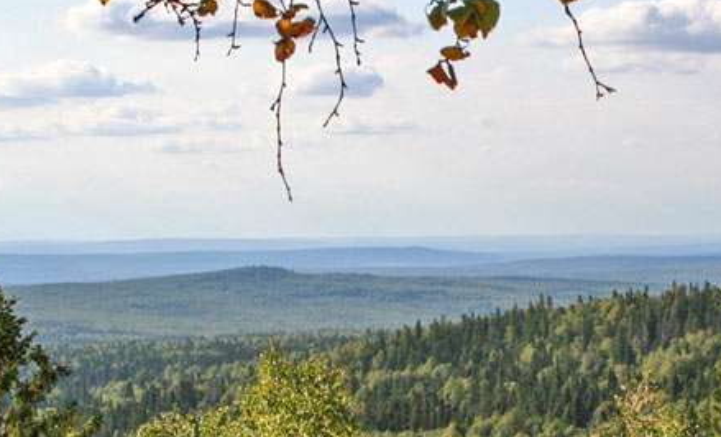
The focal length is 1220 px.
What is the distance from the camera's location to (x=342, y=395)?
34.2 m

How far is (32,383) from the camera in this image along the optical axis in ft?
112

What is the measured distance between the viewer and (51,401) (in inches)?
1672

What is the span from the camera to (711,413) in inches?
2871
